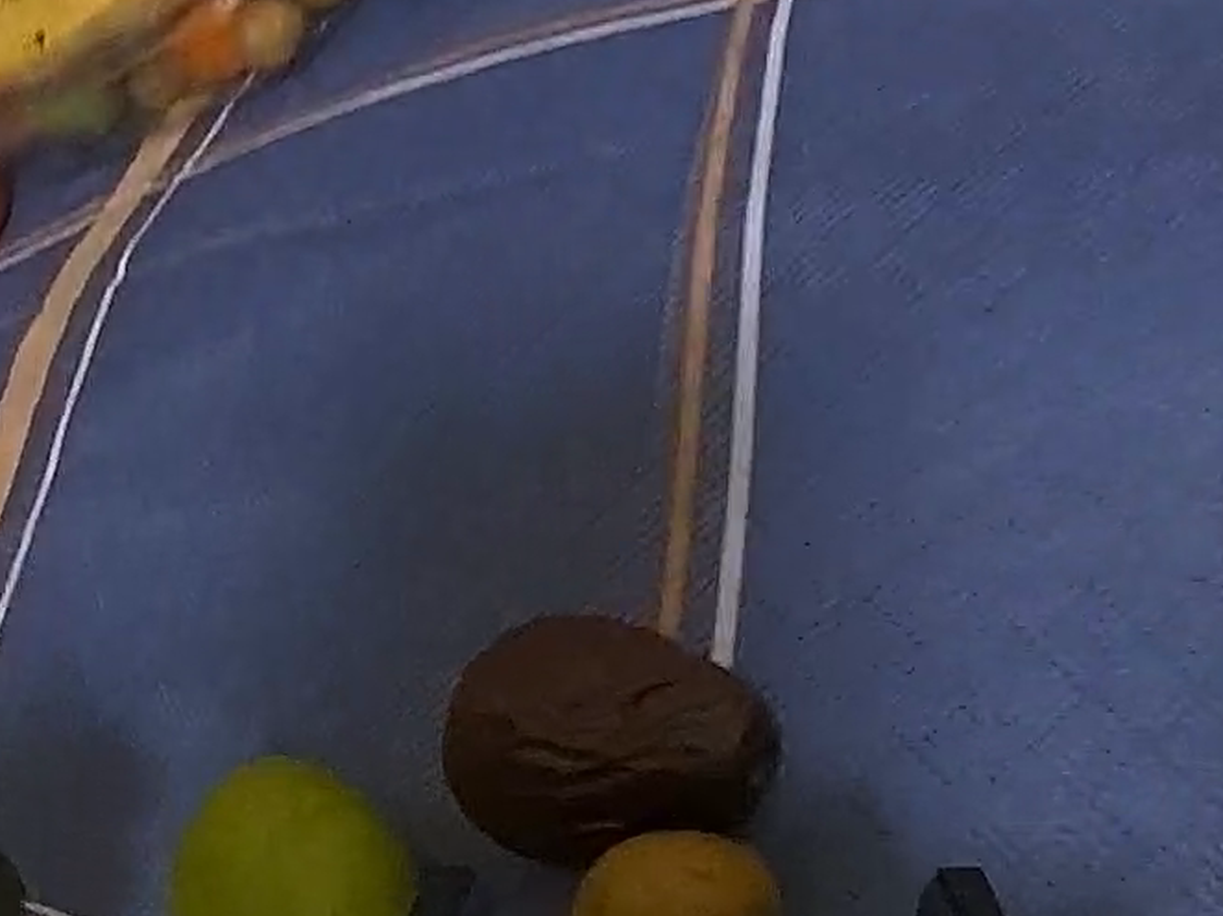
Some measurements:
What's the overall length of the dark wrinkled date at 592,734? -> 0.043 meters.
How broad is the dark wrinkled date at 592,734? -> 0.030 meters.
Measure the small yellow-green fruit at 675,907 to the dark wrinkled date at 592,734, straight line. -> 0.024 meters.
